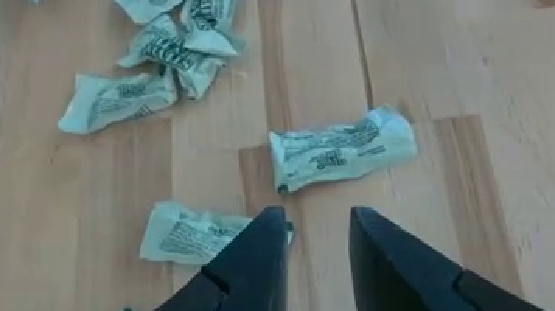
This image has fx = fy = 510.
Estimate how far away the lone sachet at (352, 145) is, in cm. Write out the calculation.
Physical size ≈ 5.8 cm
Edges: (272, 165), (414, 131)
Apparent size = √((414 − 272)² + (165 − 131)²) = 146 px
Distance from the camera = focal length × physical size ÷ apparent size = 510 × 5.8 ÷ 146 = 20.3 cm
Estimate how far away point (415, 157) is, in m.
0.203
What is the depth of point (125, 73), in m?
0.241
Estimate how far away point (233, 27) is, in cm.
23.9
